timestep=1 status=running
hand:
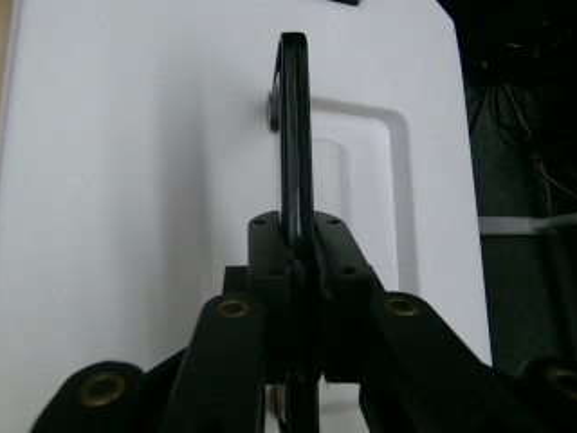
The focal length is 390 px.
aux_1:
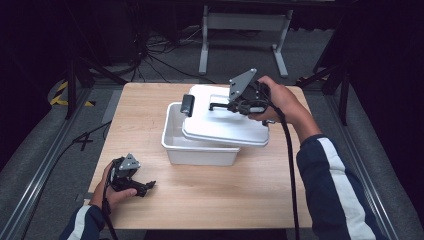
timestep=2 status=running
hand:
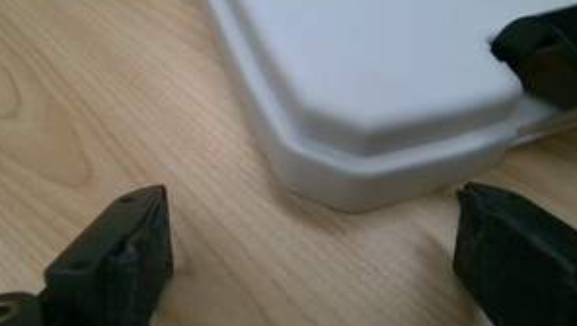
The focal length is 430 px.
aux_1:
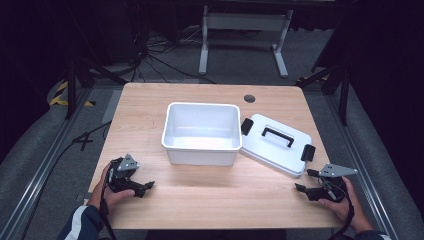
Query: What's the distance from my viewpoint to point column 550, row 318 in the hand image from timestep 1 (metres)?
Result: about 1.62m
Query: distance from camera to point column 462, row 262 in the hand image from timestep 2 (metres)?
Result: about 0.10m
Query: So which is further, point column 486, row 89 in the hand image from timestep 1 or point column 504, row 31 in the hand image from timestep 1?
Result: point column 486, row 89 in the hand image from timestep 1
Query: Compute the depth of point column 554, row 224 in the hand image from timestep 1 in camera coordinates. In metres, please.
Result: about 1.54m
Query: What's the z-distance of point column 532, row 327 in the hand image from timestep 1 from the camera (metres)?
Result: about 1.56m
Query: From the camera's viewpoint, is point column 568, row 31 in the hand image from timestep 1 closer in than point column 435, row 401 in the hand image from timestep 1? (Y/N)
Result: N
